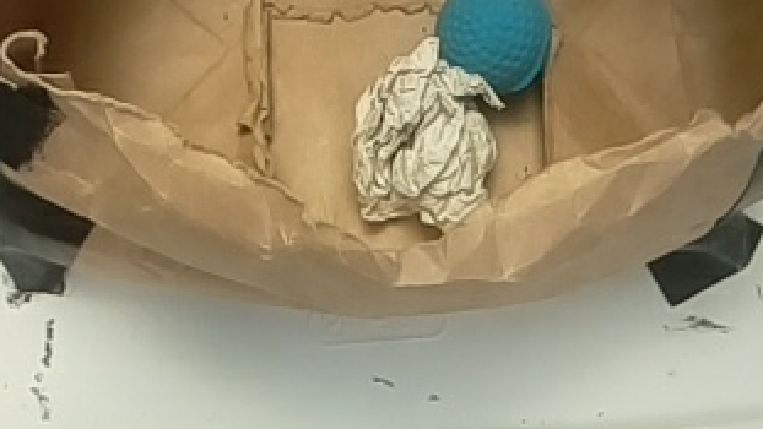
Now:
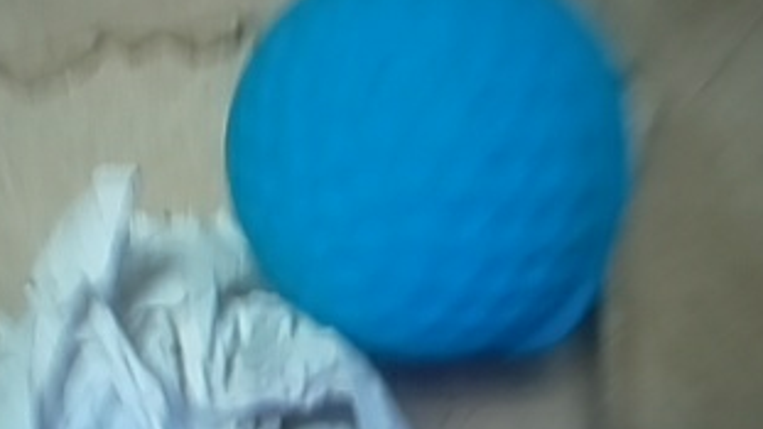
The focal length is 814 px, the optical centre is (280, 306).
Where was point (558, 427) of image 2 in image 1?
[528, 129]
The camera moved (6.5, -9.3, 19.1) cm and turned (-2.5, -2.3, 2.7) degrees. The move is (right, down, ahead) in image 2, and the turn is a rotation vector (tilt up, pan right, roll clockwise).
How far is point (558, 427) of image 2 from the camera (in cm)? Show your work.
In image 1: (528, 129)
Lens distortion: small
Without the rotation = (528, 129) rotated by (2.5, 2.3, -2.7) degrees = (557, 76)
Disparity in y = 76 - 427 = -351 px
Pixels from centre = 76 - 306 = -230 px
Depth = (focal length * move down - pixels from centre * move ahead) / disparity = (814 * (-9.3) - (-230) * 19.1) / (-351) = (-7570.2 - (-4393)) / (-351) = -3177.2 / (-351) = 9.1 cm
